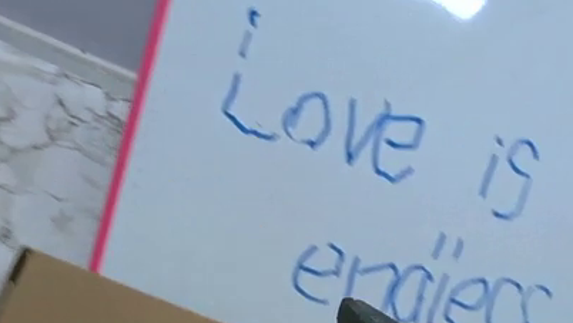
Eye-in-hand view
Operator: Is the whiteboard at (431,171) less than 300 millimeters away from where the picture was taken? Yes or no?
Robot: No
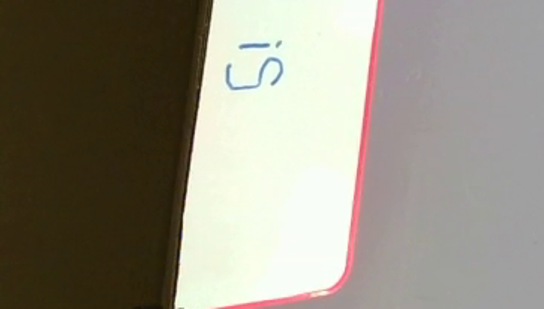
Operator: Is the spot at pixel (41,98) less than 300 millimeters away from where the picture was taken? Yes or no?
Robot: Yes
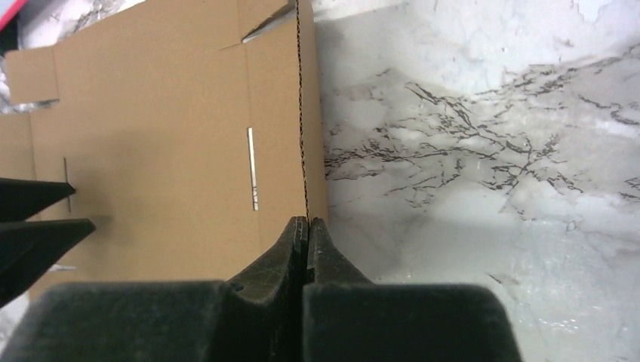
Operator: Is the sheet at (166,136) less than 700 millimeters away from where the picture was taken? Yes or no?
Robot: Yes
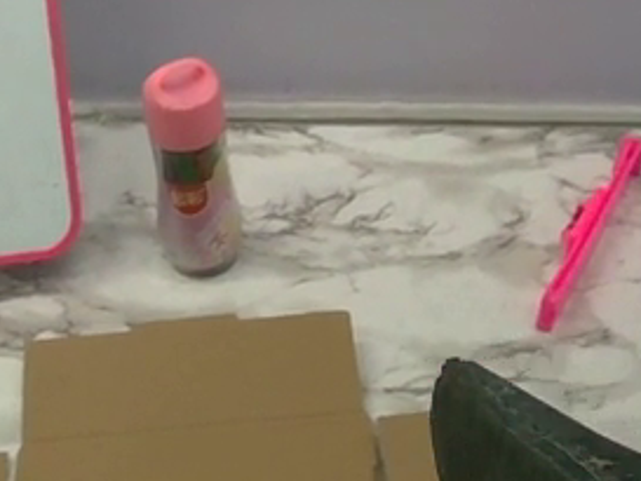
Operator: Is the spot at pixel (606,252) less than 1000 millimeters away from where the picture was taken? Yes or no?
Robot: Yes
